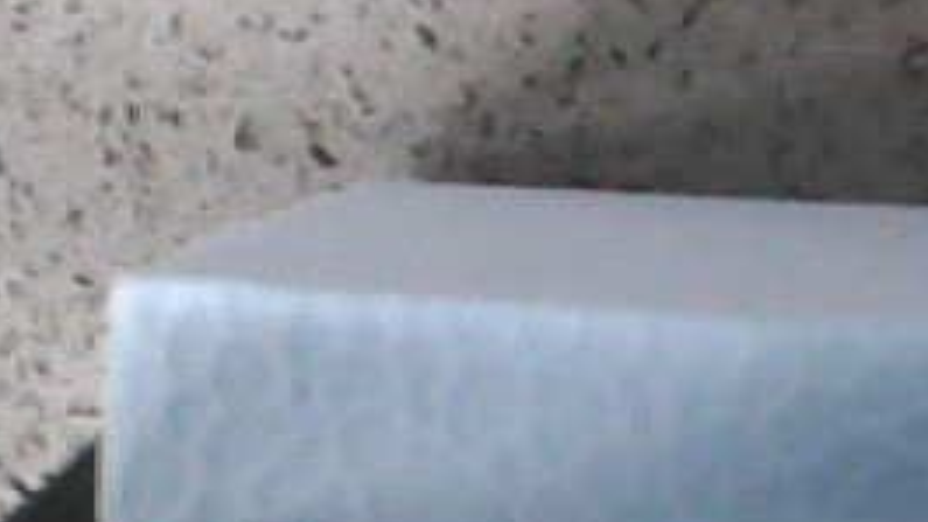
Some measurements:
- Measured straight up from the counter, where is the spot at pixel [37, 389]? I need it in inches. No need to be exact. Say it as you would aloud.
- zero inches
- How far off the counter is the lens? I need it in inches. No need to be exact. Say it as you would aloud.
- six inches
